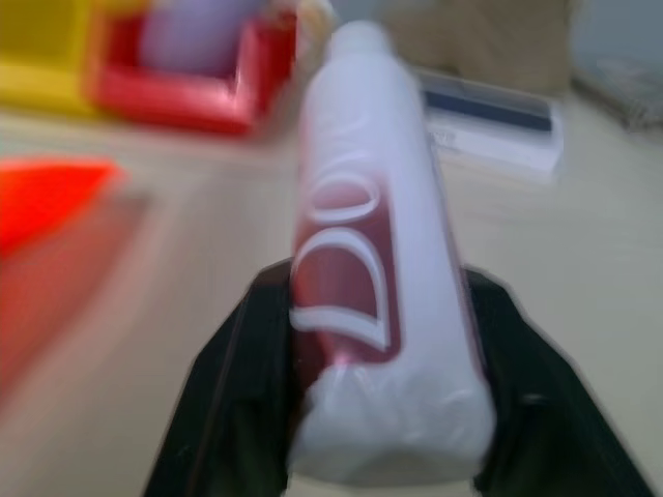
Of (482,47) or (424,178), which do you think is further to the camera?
(482,47)

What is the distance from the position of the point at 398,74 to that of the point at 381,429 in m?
0.090

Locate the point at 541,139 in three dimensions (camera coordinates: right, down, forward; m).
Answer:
(0.153, -0.077, 0.289)

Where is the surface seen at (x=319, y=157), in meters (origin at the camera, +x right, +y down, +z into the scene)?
(-0.001, -0.020, 0.089)

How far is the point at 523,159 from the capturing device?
29.5 cm

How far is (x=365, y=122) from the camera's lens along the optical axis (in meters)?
0.091

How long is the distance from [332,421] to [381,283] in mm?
21

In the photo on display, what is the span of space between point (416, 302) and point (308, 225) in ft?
0.086

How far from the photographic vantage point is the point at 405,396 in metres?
0.056

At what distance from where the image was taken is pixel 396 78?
106 millimetres

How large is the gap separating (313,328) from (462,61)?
1.355 feet

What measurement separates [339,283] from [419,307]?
1.3 centimetres

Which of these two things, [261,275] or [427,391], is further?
[261,275]

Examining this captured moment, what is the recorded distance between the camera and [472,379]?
59 mm

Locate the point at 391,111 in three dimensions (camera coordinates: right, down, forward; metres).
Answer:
(0.015, -0.032, 0.094)

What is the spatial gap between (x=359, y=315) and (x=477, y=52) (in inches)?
16.14

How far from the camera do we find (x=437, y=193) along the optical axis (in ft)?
0.276

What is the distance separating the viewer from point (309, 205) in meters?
0.081

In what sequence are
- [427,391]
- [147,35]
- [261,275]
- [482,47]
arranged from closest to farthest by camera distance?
[427,391] → [261,275] → [147,35] → [482,47]

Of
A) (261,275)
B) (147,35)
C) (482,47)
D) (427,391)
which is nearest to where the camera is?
(427,391)

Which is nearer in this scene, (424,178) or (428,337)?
(428,337)

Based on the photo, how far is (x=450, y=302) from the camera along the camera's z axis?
0.208ft

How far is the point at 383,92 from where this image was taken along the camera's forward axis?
3.90 inches
